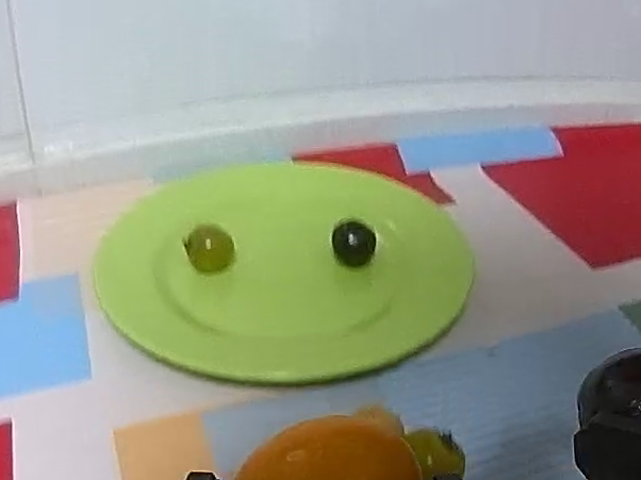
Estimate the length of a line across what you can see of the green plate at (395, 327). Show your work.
Actual size ≈ 21.6 cm
Opposite edges: (92, 273), (475, 273)
Size in pixels = 475 - 92 = 383 px
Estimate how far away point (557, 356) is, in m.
0.34
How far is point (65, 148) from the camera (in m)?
0.43
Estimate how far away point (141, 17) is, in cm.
39.7
